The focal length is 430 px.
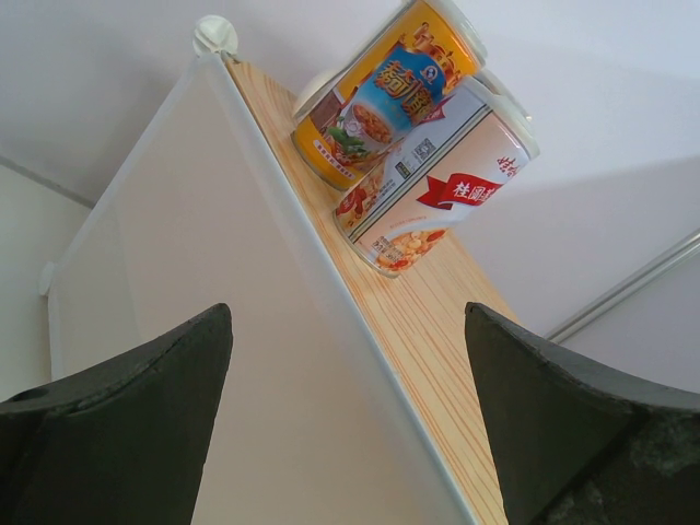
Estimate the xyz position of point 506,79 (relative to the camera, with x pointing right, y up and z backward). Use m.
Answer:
(0.214, 0.256, -0.587)

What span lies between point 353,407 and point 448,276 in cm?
23.5

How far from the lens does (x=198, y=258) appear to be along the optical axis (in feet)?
0.885

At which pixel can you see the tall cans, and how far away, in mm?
(436,181), 246 mm

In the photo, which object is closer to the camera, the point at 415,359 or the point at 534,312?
the point at 415,359

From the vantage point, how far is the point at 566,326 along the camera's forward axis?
0.992 meters

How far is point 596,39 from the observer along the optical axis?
1.882 ft

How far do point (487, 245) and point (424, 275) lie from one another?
486 millimetres

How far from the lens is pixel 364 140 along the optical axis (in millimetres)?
308

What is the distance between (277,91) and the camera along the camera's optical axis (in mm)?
370

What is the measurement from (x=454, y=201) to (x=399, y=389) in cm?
13.0

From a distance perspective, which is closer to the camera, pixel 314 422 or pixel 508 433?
pixel 508 433

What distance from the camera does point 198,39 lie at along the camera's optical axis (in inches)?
12.60

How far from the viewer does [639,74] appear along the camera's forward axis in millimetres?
621

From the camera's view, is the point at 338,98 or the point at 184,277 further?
the point at 338,98

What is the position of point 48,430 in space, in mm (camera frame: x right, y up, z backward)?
(-44, -24, -61)

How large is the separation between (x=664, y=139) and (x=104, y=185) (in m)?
0.880

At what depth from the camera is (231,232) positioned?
9.98 inches
